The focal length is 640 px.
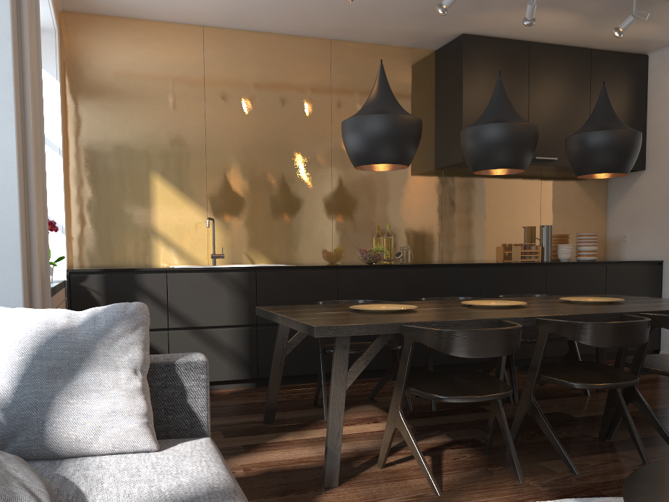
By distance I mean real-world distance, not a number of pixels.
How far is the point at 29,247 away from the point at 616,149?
3008 mm

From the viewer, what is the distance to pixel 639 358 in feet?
10.3

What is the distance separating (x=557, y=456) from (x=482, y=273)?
238 centimetres

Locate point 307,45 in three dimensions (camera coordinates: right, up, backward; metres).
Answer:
(-0.23, 1.71, -5.50)

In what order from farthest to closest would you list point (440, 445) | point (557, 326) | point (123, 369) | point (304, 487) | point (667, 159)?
point (667, 159) → point (440, 445) → point (557, 326) → point (304, 487) → point (123, 369)

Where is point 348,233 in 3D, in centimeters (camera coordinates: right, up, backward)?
(12, 15, -561)

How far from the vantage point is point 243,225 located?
5295 millimetres

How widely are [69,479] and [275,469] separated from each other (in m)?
1.47

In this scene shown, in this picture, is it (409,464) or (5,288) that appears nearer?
(5,288)

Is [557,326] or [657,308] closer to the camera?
[557,326]

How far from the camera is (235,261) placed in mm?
5268

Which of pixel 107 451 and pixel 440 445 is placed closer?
pixel 107 451

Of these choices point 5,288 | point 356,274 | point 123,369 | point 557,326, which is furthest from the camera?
point 356,274

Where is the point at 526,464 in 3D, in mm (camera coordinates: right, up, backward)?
(883, -980, -2885)

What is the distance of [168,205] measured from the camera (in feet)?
16.7

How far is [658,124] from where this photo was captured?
5989 millimetres

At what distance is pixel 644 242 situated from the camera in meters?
6.11

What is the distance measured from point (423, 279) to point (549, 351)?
1369 mm

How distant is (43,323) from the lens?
5.74 feet

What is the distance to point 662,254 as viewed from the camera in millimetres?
5908

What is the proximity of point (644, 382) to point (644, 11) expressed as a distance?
110 inches

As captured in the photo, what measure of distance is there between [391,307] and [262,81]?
2.72 m

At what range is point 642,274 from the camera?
229 inches
